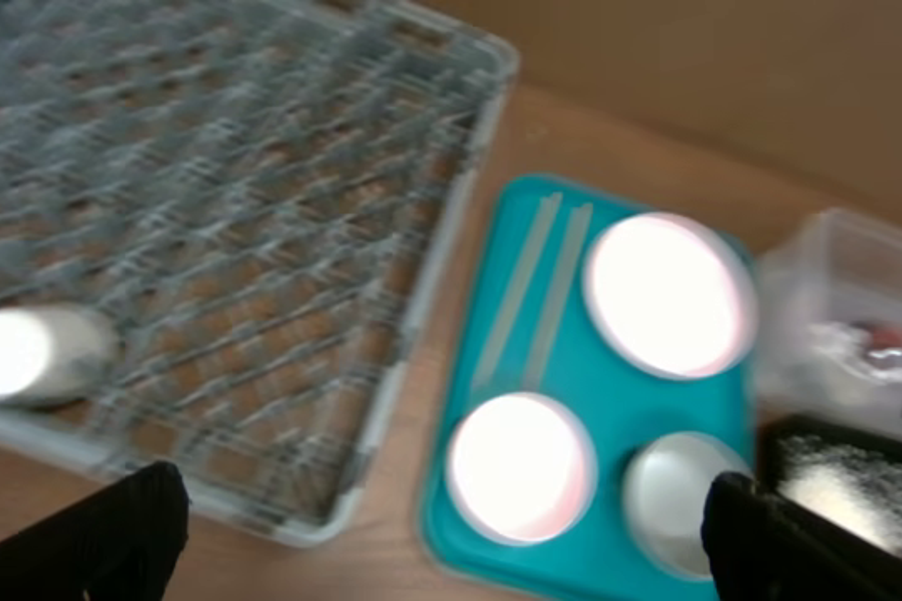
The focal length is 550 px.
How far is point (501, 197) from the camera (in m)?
0.590
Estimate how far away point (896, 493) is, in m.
0.560
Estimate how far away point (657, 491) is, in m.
0.502
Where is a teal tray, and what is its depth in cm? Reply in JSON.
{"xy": [588, 565], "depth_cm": 47.9}
